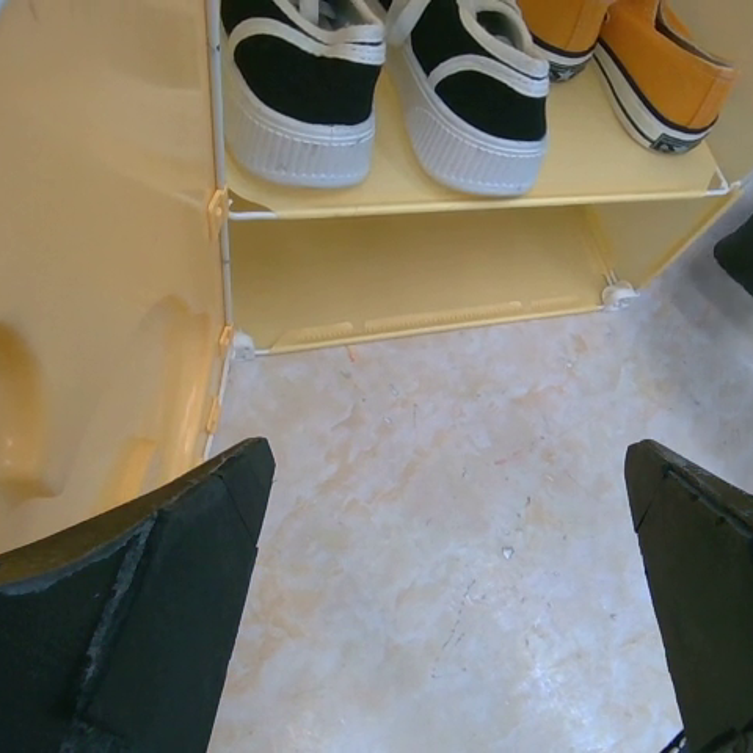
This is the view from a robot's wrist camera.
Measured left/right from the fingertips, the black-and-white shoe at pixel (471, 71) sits 0.010 m right.
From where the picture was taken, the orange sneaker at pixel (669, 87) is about 0.398 m away.
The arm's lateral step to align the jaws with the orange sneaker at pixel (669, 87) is 0.142 m right.
